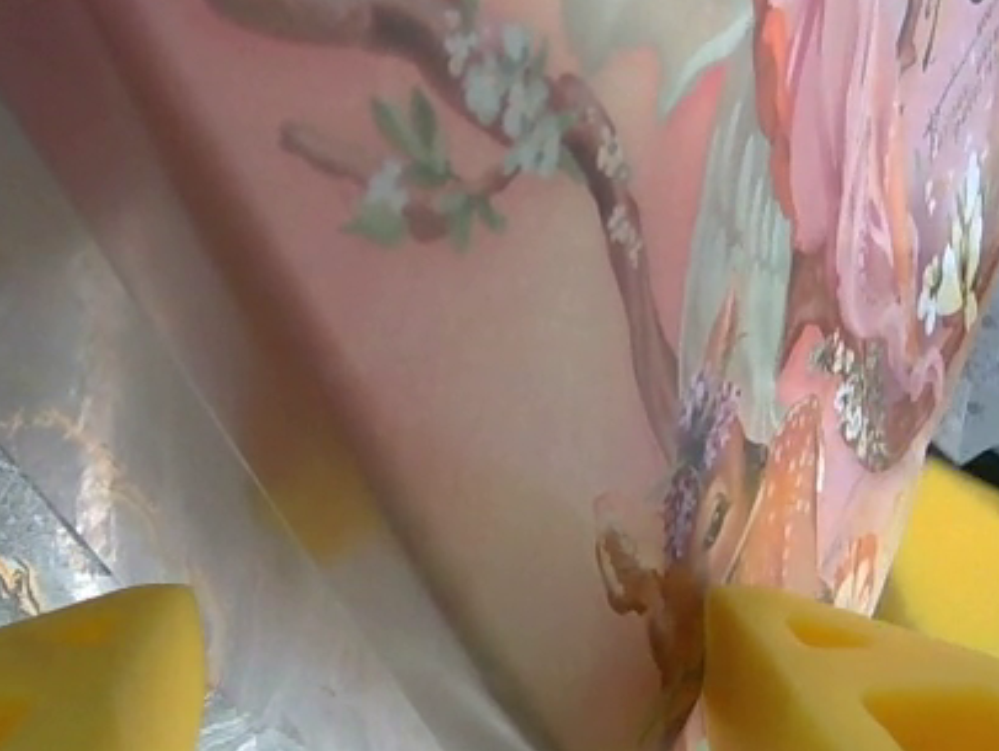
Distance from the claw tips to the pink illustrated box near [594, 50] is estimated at 0.06 m.
